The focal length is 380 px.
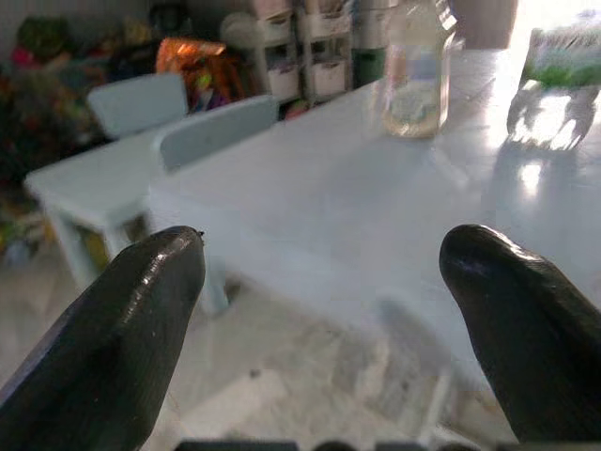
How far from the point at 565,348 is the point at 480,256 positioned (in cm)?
2.7

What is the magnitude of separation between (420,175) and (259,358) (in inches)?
33.20

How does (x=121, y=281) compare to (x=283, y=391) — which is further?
(x=283, y=391)

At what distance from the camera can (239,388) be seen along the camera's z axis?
952 mm

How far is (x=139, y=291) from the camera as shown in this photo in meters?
0.067

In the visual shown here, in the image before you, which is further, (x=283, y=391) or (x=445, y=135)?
(x=283, y=391)

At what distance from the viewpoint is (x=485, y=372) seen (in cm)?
8.7

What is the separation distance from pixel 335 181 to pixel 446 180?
0.085m

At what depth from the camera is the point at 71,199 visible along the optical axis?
95.4 cm

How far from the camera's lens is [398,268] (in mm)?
210

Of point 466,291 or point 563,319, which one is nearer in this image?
point 563,319

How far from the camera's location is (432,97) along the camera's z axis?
1.162 feet

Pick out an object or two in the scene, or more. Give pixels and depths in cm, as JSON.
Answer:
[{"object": "small bottle", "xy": [412, 71], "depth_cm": 34.4}]

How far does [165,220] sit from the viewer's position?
0.313 meters

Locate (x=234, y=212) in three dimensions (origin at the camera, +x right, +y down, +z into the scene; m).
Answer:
(-0.051, -0.009, 0.275)

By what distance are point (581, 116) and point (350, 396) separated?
789 mm

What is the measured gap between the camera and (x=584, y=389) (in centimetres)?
6.4

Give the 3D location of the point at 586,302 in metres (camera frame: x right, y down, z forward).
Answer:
(0.049, 0.013, 0.067)
